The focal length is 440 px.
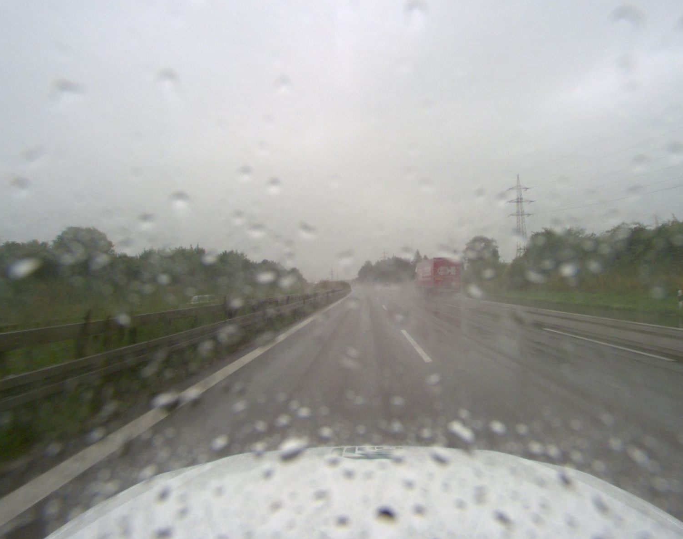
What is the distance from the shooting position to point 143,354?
23.6 feet

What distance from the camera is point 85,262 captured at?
161 feet

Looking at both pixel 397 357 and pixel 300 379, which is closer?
pixel 300 379

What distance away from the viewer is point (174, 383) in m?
7.37

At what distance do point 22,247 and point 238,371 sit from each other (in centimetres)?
4690

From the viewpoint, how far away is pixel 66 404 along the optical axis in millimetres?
5207

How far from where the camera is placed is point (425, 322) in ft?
138

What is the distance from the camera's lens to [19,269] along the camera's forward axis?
131 feet

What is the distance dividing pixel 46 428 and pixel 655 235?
117ft

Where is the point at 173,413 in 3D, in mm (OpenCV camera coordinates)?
(-2065, 1757, 5494)

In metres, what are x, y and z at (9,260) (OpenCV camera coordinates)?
(-28.58, -0.68, 39.42)

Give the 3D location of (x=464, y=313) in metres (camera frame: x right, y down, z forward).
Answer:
(11.79, 4.19, 41.56)

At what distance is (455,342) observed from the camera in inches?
1640

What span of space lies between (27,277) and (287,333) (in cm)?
3607

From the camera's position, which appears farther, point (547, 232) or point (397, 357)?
point (547, 232)

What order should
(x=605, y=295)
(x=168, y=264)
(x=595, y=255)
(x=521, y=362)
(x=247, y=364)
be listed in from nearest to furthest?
(x=521, y=362) → (x=247, y=364) → (x=605, y=295) → (x=595, y=255) → (x=168, y=264)

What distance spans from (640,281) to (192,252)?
7073 centimetres

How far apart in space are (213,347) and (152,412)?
15.9 ft

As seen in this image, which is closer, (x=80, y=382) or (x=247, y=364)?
(x=80, y=382)

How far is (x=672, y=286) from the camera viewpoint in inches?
909

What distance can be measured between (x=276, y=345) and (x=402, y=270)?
32.0m

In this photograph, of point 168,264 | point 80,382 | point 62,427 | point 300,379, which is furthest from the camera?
point 168,264

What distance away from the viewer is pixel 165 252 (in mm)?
74668
